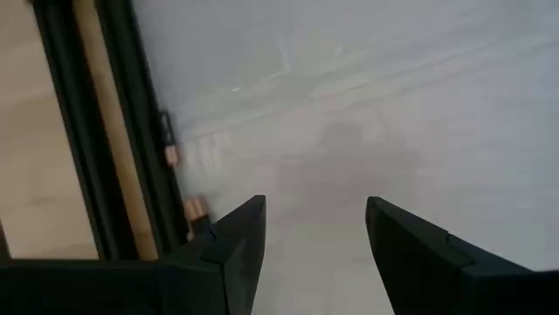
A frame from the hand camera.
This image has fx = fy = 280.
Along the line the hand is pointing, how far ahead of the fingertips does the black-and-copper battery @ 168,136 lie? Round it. 12 centimetres.
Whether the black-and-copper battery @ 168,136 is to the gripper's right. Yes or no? No.
